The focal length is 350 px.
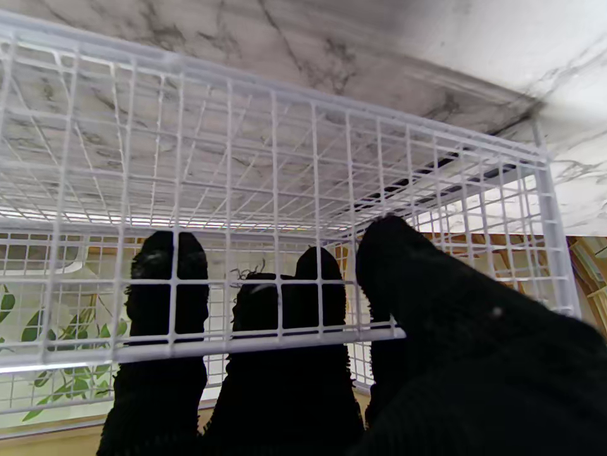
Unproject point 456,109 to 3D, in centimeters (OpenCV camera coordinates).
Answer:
(7.8, -6.0, 17.4)

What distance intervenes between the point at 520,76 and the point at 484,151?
3.5cm

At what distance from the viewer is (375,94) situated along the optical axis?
15.9 centimetres

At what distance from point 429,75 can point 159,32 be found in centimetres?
10.7

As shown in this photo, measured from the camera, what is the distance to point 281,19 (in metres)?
0.116

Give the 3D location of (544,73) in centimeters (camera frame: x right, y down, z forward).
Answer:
(10.5, -6.7, 14.7)

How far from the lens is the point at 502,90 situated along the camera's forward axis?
0.158 metres

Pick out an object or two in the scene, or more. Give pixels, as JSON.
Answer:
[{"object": "white wire-mesh drawer", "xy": [274, 209]}]

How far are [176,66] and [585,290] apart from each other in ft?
3.329

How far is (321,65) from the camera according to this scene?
0.455ft

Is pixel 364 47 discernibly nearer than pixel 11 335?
Yes

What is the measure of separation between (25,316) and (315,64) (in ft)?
1.964

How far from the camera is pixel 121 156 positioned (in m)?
0.193

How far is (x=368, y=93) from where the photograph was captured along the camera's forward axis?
158mm

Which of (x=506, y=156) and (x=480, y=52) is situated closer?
(x=480, y=52)

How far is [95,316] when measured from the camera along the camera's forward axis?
1.752 ft

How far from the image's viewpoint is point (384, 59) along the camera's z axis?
13.6 centimetres

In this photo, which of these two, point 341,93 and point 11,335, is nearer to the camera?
point 341,93
